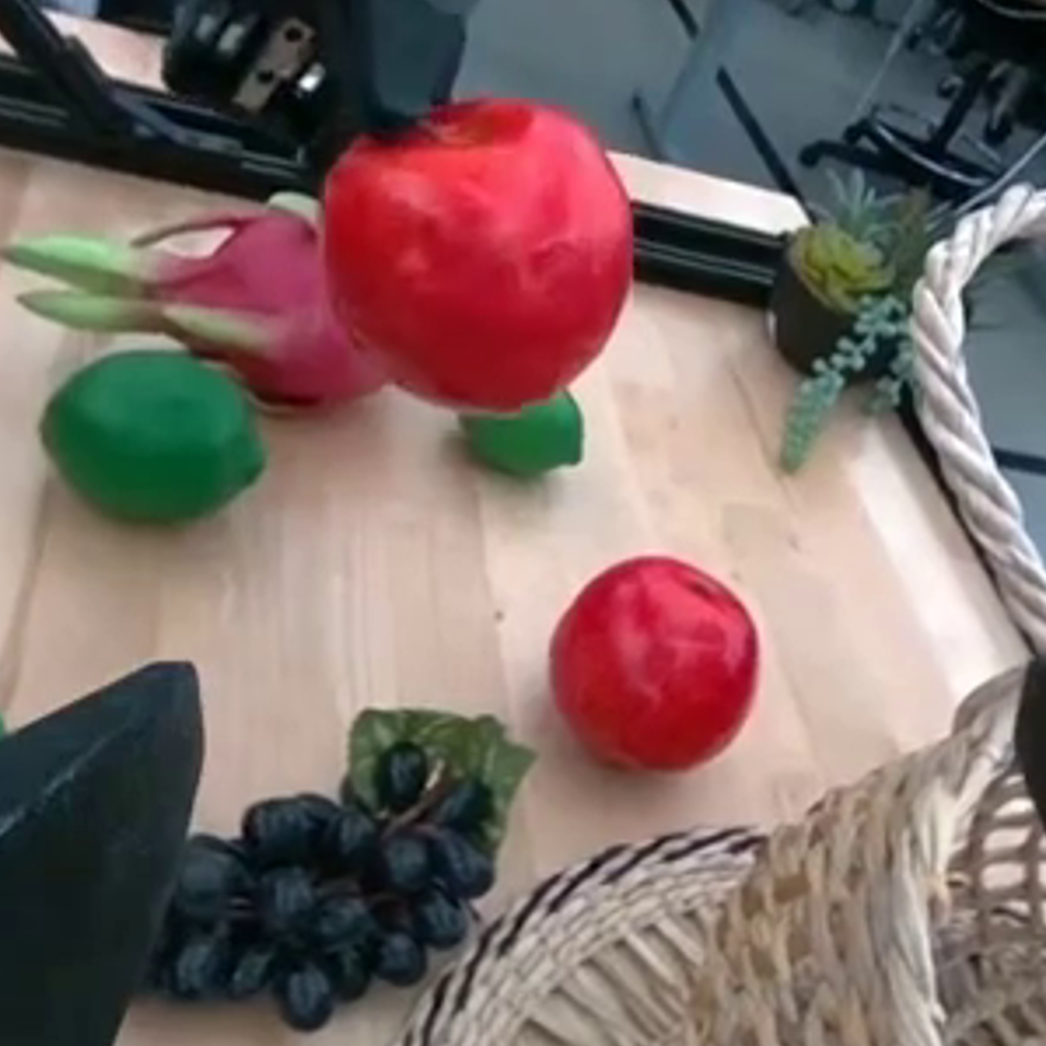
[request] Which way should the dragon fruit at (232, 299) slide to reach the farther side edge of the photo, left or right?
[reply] Right.
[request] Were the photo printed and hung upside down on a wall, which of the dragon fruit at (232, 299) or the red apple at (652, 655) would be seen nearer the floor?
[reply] The dragon fruit.
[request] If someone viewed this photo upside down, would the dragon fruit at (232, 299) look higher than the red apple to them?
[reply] No.
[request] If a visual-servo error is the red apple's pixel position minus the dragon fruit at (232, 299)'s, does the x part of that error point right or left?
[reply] Right.
